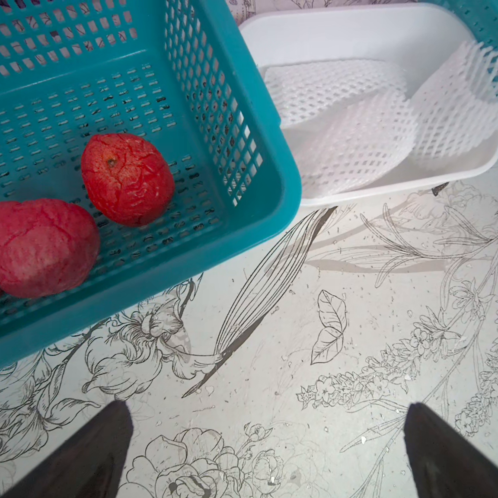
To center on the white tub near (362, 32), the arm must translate right.
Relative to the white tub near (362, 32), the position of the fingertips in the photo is lower.
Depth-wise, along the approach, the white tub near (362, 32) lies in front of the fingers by 29.1 cm.
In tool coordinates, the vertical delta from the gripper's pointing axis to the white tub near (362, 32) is 14.3 cm up.
